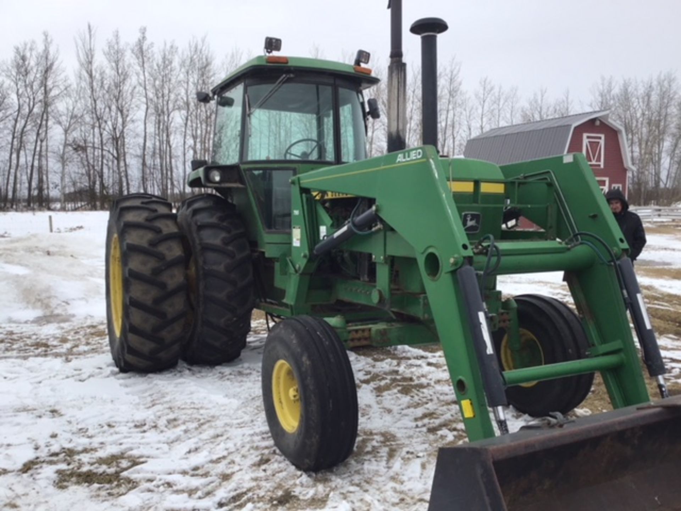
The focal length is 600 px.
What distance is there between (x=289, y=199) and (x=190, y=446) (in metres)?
2.19

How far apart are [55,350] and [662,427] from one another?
5651 mm

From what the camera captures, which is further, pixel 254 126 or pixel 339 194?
pixel 254 126

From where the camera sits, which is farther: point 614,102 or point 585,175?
point 614,102

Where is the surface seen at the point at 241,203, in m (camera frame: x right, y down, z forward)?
(-0.90, -0.48, 5.43)

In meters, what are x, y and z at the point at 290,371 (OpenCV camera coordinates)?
(-0.31, 0.71, 3.64)

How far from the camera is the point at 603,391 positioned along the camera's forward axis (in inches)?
194

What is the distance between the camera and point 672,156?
57.1 metres

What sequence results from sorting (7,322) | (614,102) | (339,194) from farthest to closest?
(614,102)
(7,322)
(339,194)

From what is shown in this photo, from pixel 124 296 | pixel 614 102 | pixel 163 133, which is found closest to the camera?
pixel 124 296

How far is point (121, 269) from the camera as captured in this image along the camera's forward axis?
5.55 m

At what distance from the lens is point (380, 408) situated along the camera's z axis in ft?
14.7

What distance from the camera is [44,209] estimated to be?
3472 centimetres

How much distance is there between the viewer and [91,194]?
122 feet

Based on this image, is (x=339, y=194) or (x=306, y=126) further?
(x=306, y=126)

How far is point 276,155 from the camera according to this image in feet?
16.6

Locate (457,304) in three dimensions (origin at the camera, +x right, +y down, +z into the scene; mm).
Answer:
(553, 230, 2809)

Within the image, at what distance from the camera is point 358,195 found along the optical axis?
3.66m

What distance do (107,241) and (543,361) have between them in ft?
13.9

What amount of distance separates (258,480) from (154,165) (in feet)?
129

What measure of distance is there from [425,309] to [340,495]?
117cm

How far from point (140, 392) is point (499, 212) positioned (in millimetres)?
3145

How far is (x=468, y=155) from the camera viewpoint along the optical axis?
34.1 metres
